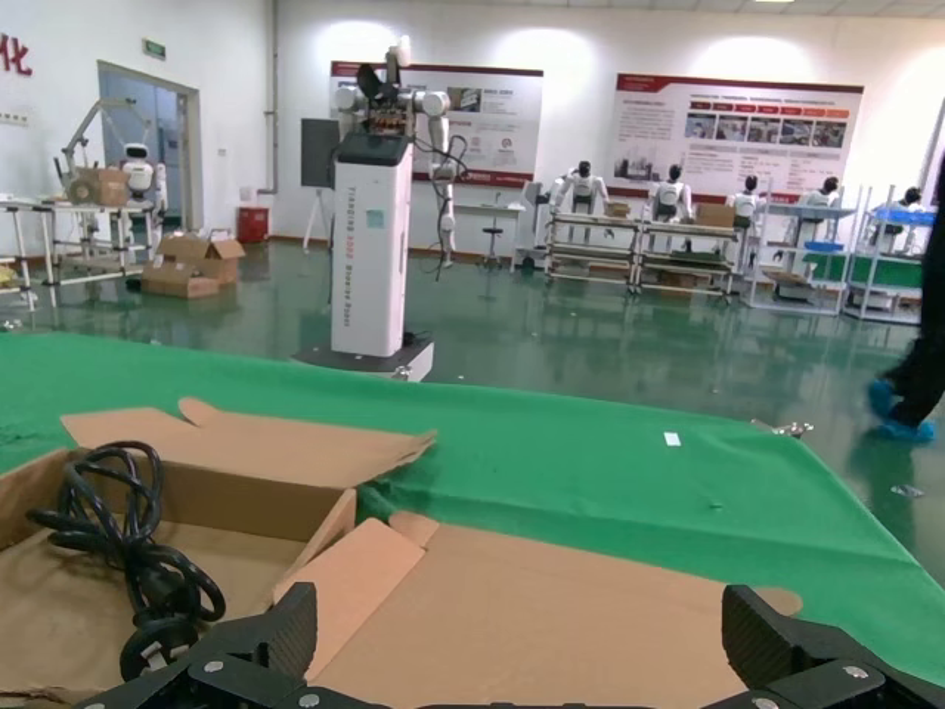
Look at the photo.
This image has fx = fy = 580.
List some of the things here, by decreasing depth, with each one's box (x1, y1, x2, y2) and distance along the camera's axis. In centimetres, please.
- metal rack cart: [545, 213, 639, 292]; 657.0 cm
- wall poster board: [329, 62, 543, 188]; 647.5 cm
- brown cardboard box: [605, 201, 630, 219]; 643.6 cm
- white humanoid robot: [554, 161, 610, 244]; 634.6 cm
- white humanoid robot: [650, 164, 694, 251]; 624.0 cm
- metal rack cart: [633, 222, 741, 303]; 621.3 cm
- brown cardboard box: [695, 204, 735, 229]; 619.0 cm
- wall poster board: [607, 74, 864, 202]; 613.5 cm
- metal rack cart: [743, 195, 862, 316]; 590.1 cm
- green exit sign: [143, 38, 167, 61]; 551.5 cm
- metal rack cart: [843, 207, 935, 325]; 540.4 cm
- brown cardboard box: [142, 235, 245, 298]; 475.0 cm
- metal rack cart: [43, 202, 157, 285]; 446.6 cm
- metal rack cart: [0, 201, 41, 312]; 371.9 cm
- white humanoid robot: [295, 38, 465, 381]; 259.2 cm
- brown cardboard box: [0, 399, 433, 694]; 45.2 cm
- brown cardboard box: [276, 513, 744, 708]; 35.8 cm
- black power cable: [27, 442, 226, 681]; 33.3 cm

